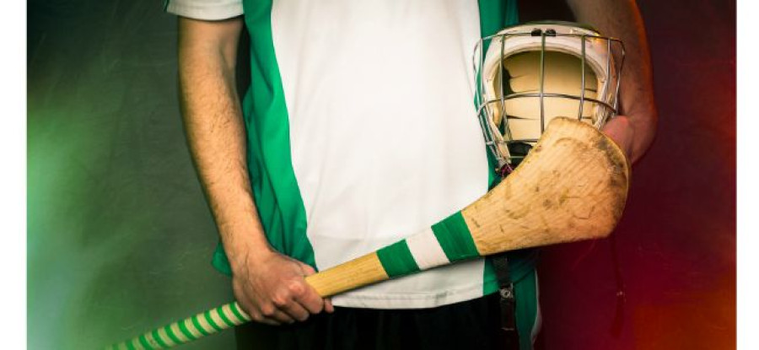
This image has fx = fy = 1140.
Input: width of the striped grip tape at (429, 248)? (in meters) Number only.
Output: 0.05
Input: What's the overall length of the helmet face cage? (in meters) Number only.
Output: 0.20
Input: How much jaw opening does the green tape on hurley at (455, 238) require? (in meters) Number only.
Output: 0.04
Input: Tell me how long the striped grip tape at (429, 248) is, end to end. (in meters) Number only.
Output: 0.12
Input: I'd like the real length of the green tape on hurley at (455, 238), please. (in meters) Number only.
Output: 0.06
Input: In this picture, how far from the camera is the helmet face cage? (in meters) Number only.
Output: 1.40
